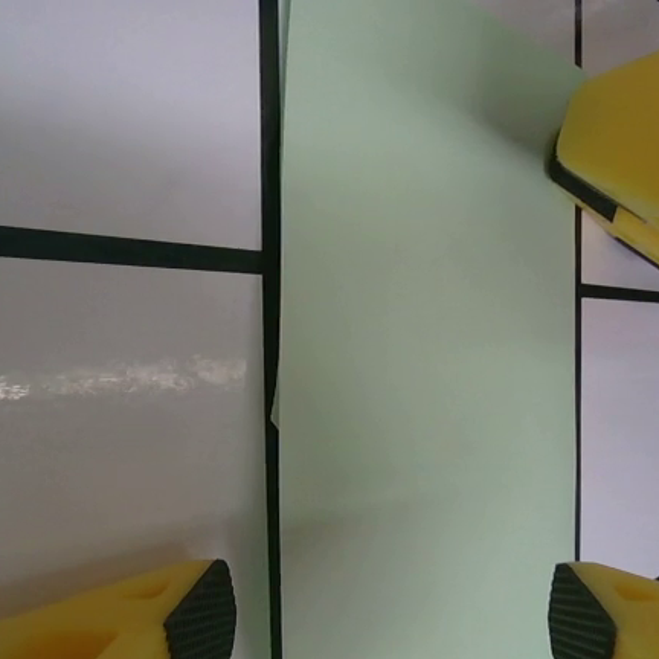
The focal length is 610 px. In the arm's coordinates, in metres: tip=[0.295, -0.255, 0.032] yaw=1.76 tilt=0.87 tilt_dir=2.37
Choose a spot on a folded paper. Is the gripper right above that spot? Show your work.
Folded paper: pixel (424, 382)
Going straight down, the gripper lands at: (304, 555)
Error right in the image ≈ 0.030 m
Error up in the image ≈ 0.031 m
Image right, in the arm's axes = (cos(yaw), sin(yaw)) = (cos(1.76), sin(1.76)) = (-0.188, 0.982)
Image up, in the arm's axes = (-sin(yaw), cos(yaw)) = (-0.982, -0.188)
Move = error right * image right + error up * image up = 0.030 * (-0.188, 0.982) + 0.031 * (-0.982, -0.188) = (-0.036, 0.024) m
Goal = tip + move = (0.295, -0.255) + (-0.036, 0.024) = (0.259, -0.231) m
Length of the move = sqrt((-0.036)^2 + 0.024^2) = 0.043 m
Lined up (within 0.02 m)? 0.043 >= 0.02, so no
